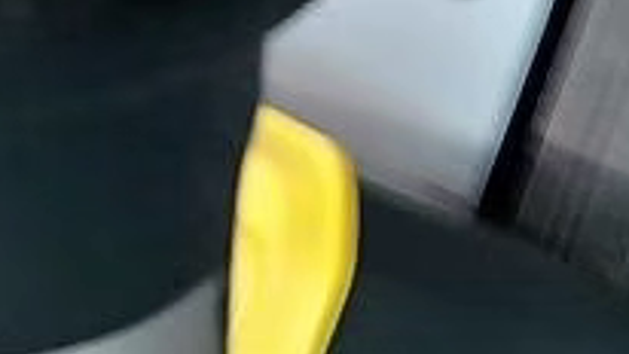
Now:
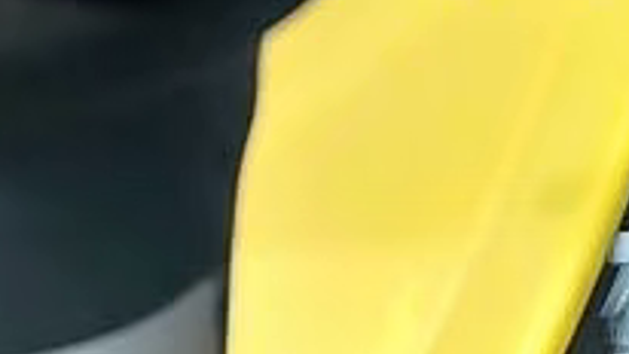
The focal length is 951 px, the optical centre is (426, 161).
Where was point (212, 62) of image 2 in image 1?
on the gripper
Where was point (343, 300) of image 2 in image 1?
out of view
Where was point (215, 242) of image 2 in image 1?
on the gripper
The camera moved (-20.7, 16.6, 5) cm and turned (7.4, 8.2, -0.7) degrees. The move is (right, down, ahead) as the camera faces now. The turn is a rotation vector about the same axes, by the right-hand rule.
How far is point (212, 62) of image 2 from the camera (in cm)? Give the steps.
Same point in image 1: it moves with the camera, so can't triangulate
Estimated depth ≈ 6.1 cm
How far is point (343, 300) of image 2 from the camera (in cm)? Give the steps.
Same point in image 1: out of view, so can't triangulate
Estimated depth ≈ 40.1 cm
